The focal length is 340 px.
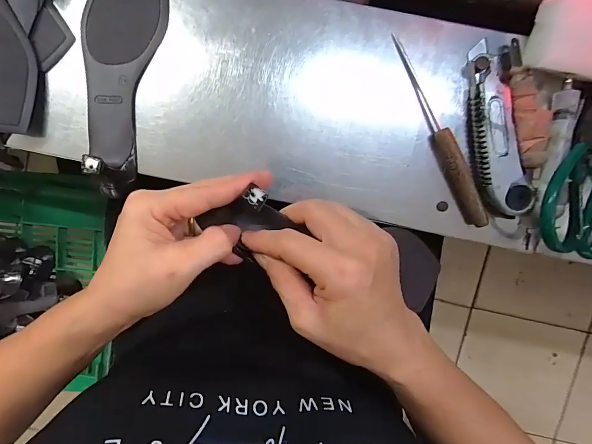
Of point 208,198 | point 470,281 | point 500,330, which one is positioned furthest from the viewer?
point 500,330

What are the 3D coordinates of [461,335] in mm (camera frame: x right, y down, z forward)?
(558, 389, 1229)

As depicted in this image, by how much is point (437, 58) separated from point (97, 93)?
33.3 cm

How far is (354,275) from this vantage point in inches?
7.99

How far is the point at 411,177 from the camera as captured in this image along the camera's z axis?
0.354 metres

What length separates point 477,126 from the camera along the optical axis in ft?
1.123

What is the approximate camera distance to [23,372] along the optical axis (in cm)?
21.4

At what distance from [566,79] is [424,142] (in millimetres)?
136

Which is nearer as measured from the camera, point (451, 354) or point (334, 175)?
point (334, 175)

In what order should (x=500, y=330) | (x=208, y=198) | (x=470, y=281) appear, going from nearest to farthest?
(x=208, y=198)
(x=470, y=281)
(x=500, y=330)

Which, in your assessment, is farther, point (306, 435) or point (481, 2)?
point (481, 2)

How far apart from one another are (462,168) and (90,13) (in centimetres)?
38.7

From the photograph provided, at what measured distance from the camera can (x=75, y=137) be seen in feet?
1.045

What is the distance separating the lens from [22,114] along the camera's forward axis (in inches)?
11.68

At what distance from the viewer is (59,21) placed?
30.4 centimetres

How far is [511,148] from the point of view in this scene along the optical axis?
336 mm

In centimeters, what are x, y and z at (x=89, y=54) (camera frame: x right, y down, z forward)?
(-20.3, -16.4, 30.8)

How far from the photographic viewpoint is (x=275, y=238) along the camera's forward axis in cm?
22.6

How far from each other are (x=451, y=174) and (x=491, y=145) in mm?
41

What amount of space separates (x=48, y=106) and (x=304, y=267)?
31.3 centimetres

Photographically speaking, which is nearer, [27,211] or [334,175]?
[334,175]

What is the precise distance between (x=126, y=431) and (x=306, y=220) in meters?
0.163

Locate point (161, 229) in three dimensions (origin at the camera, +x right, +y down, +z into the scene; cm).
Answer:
(-8.9, 0.5, 21.3)
